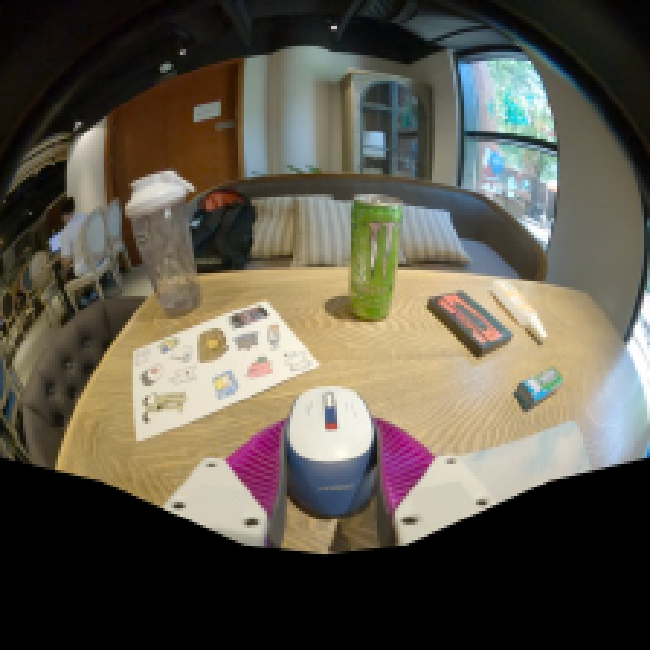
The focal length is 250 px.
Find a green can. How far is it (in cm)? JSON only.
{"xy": [378, 219], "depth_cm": 24.9}
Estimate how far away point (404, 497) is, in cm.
7.2
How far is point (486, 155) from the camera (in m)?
1.402
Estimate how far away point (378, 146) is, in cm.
188.5
